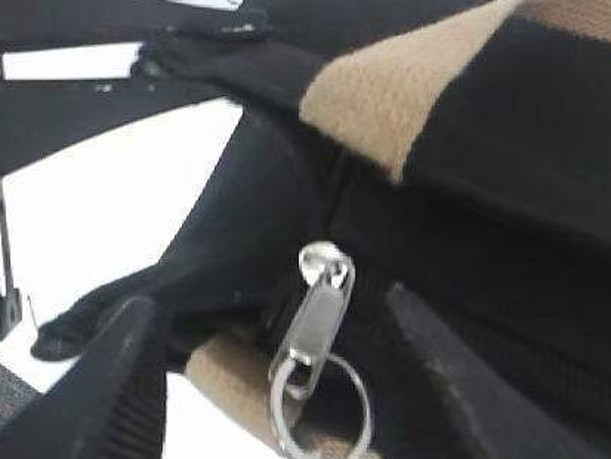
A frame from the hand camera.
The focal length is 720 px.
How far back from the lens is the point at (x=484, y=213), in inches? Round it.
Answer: 6
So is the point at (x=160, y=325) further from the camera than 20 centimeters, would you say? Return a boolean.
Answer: False
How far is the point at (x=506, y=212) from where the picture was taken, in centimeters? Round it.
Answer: 15
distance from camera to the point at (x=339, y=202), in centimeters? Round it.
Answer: 15
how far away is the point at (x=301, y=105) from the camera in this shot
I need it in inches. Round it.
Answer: 6
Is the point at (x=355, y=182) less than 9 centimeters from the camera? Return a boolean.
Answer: False
